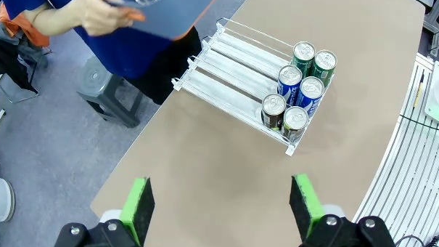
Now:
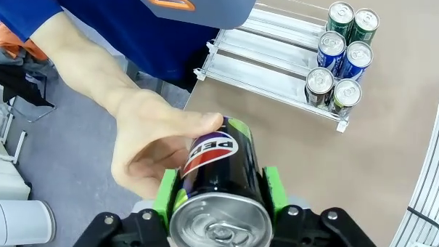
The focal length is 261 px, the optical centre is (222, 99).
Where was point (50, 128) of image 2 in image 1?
[29, 113]
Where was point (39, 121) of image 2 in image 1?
[20, 104]
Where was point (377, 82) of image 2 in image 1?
[330, 118]
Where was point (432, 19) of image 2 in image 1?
[395, 71]
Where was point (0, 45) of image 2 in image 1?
[1, 20]
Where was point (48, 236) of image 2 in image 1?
[5, 215]
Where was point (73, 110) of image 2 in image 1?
[55, 100]
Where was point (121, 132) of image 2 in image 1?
moved
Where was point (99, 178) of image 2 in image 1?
[65, 170]
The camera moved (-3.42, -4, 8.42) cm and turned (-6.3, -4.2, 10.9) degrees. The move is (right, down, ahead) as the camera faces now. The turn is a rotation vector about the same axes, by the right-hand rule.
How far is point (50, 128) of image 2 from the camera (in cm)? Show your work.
Match in image 1: (29, 113)
Lens distortion: too large to triangulate
Depth ≈ 198.7 cm
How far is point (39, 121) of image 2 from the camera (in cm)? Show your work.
Match in image 1: (20, 104)
Lens distortion: too large to triangulate
Depth ≈ 206.3 cm
